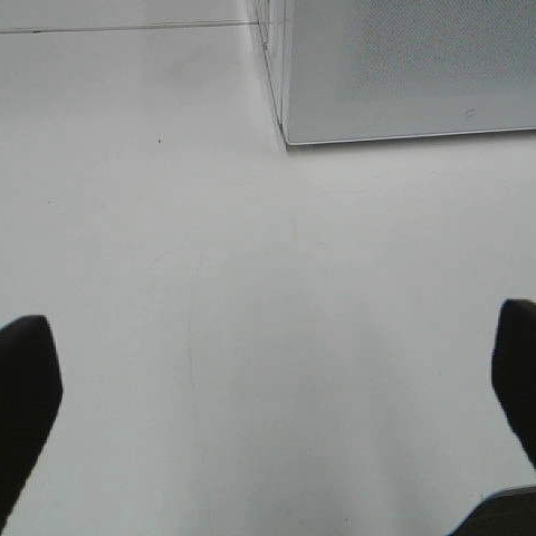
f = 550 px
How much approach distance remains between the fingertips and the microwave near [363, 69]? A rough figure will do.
Approximately 0.39 m

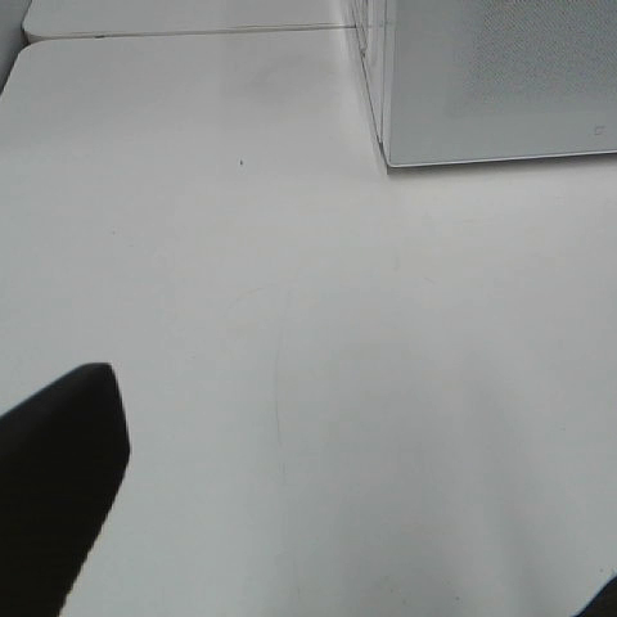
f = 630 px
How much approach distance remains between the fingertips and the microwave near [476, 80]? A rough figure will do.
Approximately 0.39 m

